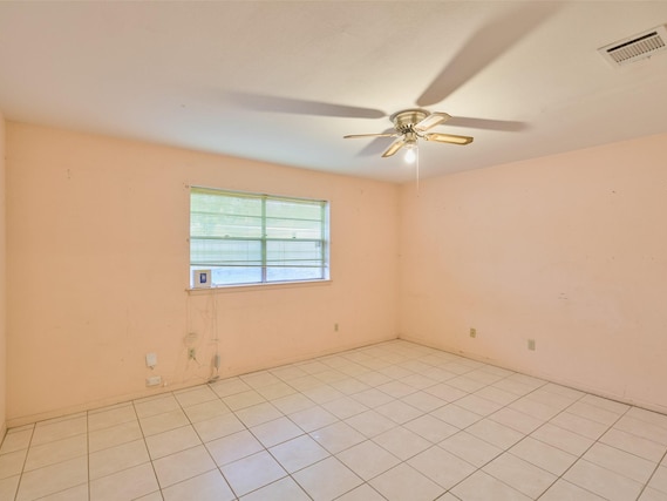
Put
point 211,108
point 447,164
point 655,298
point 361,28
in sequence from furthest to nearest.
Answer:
1. point 447,164
2. point 655,298
3. point 211,108
4. point 361,28

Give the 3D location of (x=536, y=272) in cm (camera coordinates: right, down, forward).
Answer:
(218, 24, 370)

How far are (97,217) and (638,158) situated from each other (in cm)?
470

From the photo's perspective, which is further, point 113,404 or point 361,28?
point 113,404

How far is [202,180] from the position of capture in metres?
3.47

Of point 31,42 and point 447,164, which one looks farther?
point 447,164

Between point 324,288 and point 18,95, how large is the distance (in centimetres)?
327

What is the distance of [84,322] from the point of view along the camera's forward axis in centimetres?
289

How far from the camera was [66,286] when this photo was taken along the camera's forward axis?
2819 mm

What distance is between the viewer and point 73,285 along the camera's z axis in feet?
9.34

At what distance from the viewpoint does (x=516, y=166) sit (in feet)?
12.6

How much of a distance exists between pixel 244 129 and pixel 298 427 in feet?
7.81

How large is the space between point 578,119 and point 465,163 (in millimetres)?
1405

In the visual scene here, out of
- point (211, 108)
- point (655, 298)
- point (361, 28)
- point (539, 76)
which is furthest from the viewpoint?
point (655, 298)

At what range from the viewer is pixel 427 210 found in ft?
15.8

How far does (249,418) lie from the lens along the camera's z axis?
110 inches

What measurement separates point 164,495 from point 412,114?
9.09 ft

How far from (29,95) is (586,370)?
4997 mm

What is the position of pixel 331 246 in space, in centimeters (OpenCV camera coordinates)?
(-3, -4, 448)

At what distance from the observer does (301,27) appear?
4.92 feet

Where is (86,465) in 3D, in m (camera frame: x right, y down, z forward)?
(-1.58, 1.37, 2.19)

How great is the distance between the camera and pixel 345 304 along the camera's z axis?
182 inches

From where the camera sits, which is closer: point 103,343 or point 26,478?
point 26,478
